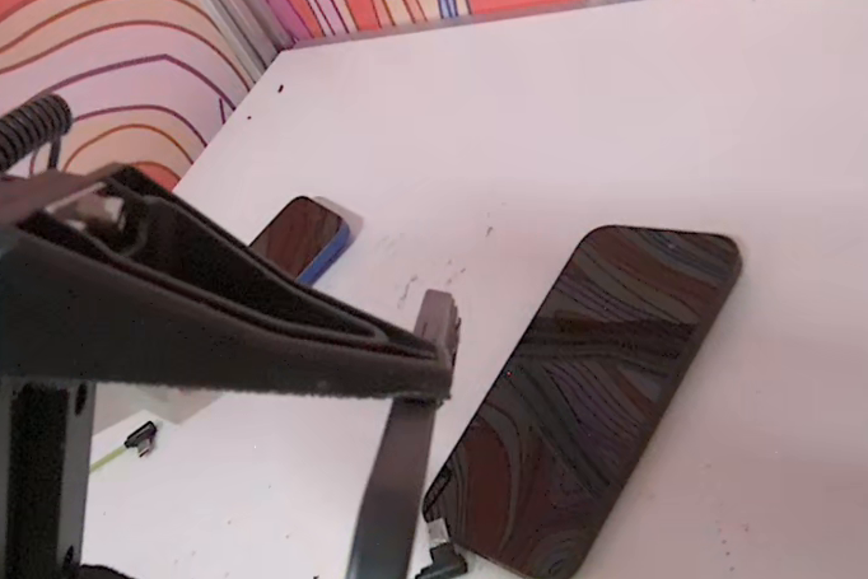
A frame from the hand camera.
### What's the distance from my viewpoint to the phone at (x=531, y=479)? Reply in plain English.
Looks like 0.327 metres.

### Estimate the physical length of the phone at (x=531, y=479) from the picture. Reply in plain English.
I make the phone at (x=531, y=479) about 0.151 metres.

